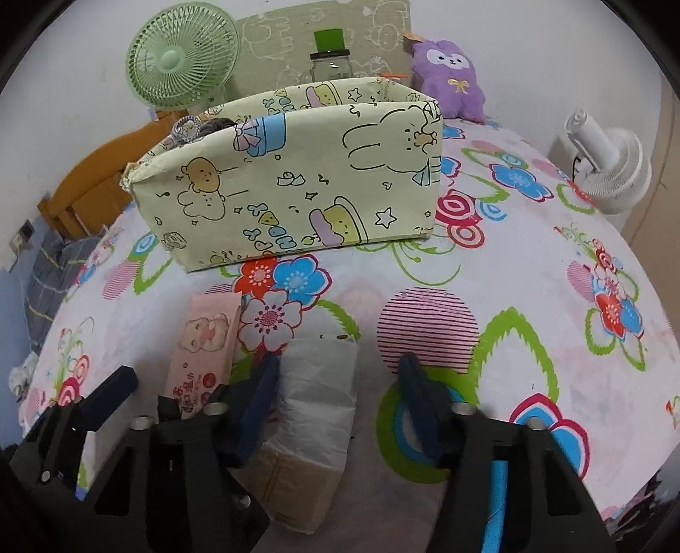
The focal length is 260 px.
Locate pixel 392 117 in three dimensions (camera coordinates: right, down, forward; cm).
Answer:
(2.6, -8.4, 10.4)

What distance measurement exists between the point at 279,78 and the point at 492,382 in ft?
2.14

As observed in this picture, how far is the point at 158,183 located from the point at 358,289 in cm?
13.6

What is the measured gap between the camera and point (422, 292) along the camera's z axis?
0.15 m

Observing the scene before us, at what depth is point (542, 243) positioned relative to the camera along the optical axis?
6.33 inches

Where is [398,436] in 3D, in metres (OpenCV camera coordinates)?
(0.027, 0.064, 0.102)

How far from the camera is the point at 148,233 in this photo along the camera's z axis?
0.809ft

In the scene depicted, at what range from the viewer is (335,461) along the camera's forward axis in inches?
3.49

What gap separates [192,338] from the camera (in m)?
0.14

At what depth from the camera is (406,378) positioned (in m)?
0.10

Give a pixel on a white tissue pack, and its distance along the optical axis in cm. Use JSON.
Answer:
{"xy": [316, 395], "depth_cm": 10.4}

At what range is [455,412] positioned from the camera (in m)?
0.07

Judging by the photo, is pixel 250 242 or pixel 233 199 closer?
pixel 233 199

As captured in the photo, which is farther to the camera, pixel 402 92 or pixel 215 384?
pixel 402 92

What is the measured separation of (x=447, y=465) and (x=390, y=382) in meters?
0.06

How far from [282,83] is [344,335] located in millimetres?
595

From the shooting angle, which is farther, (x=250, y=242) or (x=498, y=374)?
(x=250, y=242)

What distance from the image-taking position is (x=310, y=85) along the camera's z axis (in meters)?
0.20
